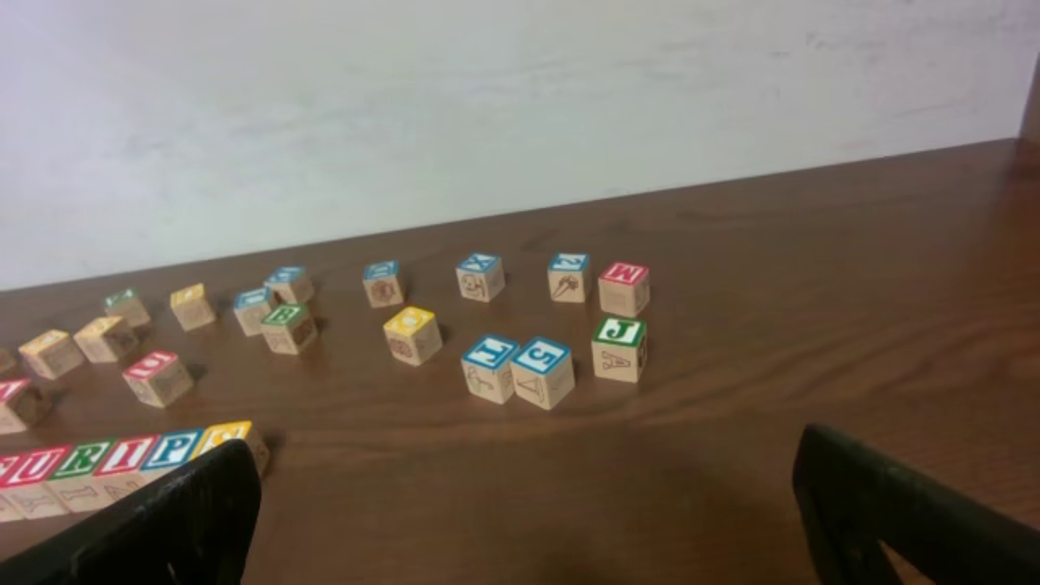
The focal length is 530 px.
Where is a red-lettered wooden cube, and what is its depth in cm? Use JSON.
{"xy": [156, 376], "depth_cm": 39.3}
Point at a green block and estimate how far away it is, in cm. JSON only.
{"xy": [623, 332], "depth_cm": 34.3}
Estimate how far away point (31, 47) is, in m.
0.528
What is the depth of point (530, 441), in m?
0.318
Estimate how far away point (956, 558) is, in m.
0.061
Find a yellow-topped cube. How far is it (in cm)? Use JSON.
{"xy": [413, 332], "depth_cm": 38.5}
